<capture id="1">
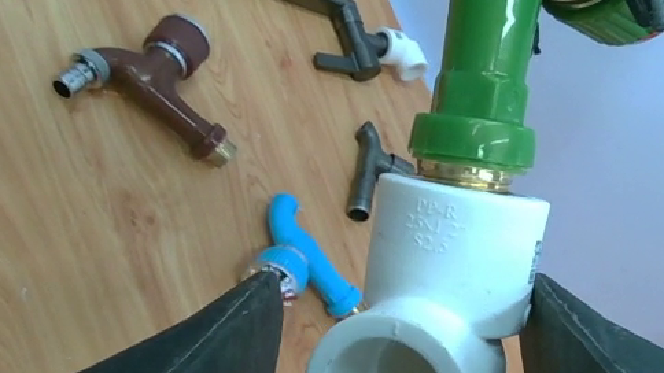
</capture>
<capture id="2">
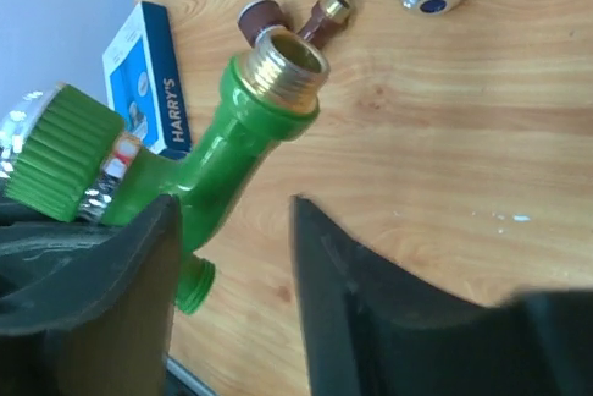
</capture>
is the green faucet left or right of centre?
Left.
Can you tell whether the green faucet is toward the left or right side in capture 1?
Right.
